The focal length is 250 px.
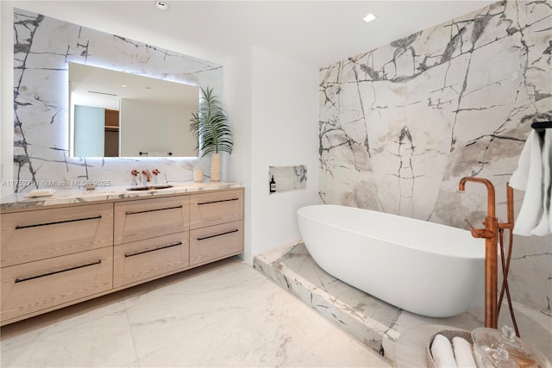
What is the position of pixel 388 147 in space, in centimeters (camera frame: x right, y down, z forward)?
(124, -40, 274)

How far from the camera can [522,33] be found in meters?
1.91

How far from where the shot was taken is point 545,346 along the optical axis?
1.58 metres

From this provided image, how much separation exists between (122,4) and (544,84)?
3300 millimetres

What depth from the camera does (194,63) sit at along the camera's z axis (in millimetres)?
3020

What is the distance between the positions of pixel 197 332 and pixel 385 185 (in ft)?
7.54

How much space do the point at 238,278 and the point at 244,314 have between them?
1.95 feet

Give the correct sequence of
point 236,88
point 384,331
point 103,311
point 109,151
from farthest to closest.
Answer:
1. point 236,88
2. point 109,151
3. point 103,311
4. point 384,331

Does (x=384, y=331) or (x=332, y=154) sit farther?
(x=332, y=154)

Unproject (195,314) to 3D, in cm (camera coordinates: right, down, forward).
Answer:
(-64, 104, 199)

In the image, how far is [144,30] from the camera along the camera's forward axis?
239 cm

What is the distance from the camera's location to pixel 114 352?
5.24 feet

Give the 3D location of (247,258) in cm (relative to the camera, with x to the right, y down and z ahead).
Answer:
(-32, 87, 289)

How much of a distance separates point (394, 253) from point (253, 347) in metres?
1.13

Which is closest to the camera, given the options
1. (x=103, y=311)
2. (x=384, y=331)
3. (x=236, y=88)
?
(x=384, y=331)

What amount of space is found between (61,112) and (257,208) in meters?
2.06

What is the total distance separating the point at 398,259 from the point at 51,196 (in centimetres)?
255

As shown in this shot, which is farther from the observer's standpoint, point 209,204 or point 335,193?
point 335,193

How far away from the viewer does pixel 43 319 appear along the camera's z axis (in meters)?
1.92

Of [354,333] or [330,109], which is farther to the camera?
[330,109]

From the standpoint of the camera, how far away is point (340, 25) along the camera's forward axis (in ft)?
7.55

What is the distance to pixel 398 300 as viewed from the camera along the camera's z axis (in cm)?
179

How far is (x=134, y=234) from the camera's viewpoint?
215cm
